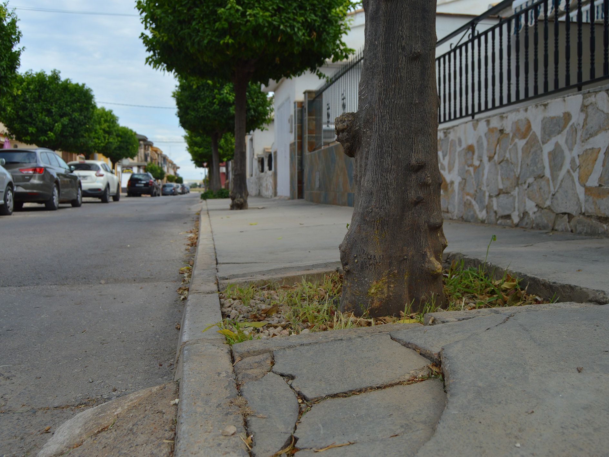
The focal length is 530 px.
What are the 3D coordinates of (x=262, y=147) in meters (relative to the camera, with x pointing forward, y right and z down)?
(29.41, -2.32, -4.50)

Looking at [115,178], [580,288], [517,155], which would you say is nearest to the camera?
[580,288]

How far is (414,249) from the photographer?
254cm

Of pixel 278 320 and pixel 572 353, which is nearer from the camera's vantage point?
pixel 572 353

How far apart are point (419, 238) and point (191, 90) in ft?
76.1

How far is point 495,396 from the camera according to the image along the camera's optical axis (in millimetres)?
1447

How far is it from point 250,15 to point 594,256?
7.62m

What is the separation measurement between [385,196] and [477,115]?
492 cm

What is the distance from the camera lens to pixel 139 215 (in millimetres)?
11629

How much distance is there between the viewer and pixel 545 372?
5.08 feet

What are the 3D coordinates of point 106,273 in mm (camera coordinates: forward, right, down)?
(4585, -1721, 394)

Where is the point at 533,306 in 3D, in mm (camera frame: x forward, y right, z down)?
(2296, 990, 336)

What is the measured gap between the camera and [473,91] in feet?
20.4

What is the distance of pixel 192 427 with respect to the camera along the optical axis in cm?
143

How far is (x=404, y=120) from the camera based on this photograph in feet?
8.35

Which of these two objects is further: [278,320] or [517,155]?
[517,155]

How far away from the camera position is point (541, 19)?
19.1ft

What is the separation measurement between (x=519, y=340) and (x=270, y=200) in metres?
15.9

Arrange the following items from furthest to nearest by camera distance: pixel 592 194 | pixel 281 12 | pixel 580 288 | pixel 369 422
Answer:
pixel 281 12 → pixel 592 194 → pixel 580 288 → pixel 369 422

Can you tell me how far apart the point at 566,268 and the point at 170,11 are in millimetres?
8862

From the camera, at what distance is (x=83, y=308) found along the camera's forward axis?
11.2 ft

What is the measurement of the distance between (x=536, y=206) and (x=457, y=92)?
2557mm

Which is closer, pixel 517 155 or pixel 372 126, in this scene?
pixel 372 126
